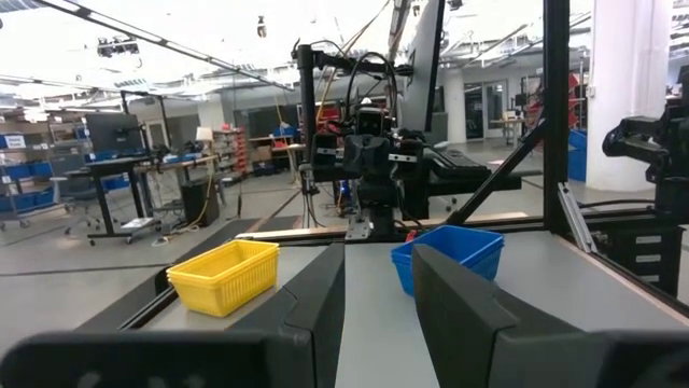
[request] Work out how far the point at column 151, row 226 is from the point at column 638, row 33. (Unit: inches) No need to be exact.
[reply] roughly 201 in
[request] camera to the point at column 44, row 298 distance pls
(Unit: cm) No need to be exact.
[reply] roughly 273 cm
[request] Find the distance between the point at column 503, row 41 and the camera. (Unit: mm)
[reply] roughly 4218 mm
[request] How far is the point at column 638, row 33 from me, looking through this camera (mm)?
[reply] roughly 2818 mm
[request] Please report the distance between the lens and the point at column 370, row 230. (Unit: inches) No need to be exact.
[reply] roughly 30 in
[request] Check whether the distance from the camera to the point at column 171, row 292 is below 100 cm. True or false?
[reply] true
